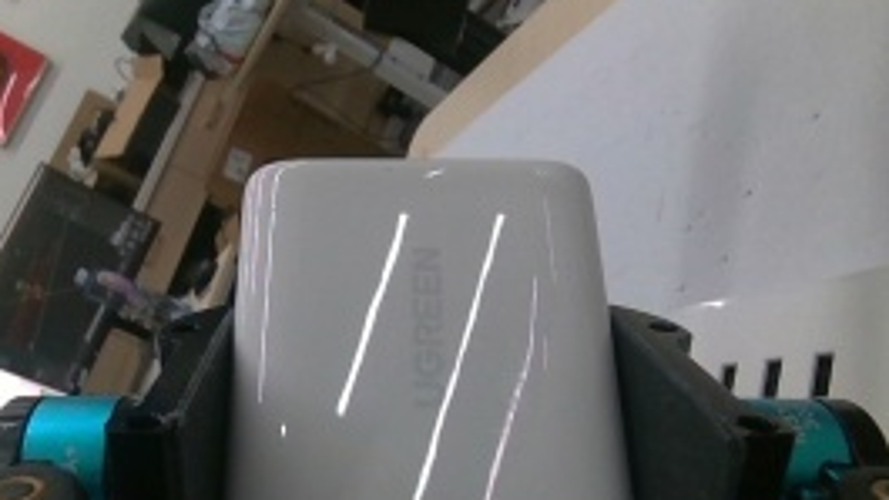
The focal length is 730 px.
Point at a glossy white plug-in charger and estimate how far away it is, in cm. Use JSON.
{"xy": [427, 437], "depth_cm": 7.7}
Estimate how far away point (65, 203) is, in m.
1.791
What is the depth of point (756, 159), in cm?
27.7
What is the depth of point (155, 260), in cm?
261.9
